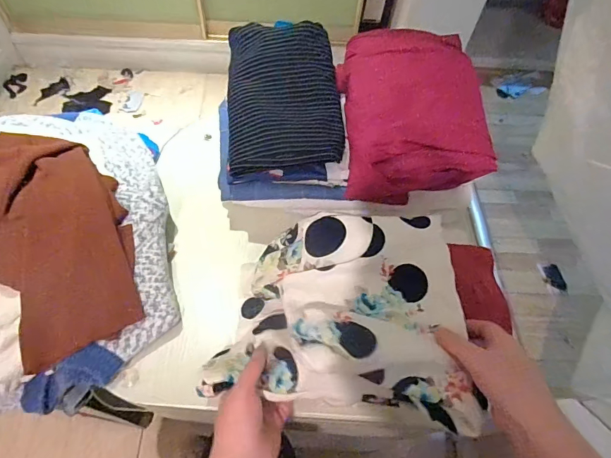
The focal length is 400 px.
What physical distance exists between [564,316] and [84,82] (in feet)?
6.022

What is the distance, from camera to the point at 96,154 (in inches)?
25.91

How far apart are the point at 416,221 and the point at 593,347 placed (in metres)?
0.574

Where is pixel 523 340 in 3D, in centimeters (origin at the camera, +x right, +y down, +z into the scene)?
(61.5, 31.6, 113.2)

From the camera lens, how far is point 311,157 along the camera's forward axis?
1.864 ft

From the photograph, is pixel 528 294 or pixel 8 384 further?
pixel 528 294

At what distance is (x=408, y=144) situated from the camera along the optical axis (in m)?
0.530

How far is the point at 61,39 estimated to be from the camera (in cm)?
160.8

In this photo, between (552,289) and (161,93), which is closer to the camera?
(552,289)

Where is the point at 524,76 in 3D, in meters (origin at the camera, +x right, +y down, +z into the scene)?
(0.853, -0.595, 1.560)

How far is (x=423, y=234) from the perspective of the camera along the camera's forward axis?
474 millimetres

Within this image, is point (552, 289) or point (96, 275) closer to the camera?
point (96, 275)

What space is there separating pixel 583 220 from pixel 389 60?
0.468m

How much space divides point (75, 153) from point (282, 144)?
0.303 m

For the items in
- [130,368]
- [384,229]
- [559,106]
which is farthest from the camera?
[559,106]

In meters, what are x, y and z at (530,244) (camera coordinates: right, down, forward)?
(0.694, 0.049, 1.236)

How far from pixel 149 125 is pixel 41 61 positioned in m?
0.543

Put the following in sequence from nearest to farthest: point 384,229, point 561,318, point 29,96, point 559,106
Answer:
point 384,229
point 559,106
point 561,318
point 29,96

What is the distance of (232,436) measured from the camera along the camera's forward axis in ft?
1.263

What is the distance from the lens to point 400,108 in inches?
21.60

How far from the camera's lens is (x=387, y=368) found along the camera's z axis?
0.401 m

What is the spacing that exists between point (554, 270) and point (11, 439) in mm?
1516

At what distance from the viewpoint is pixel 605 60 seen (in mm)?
658
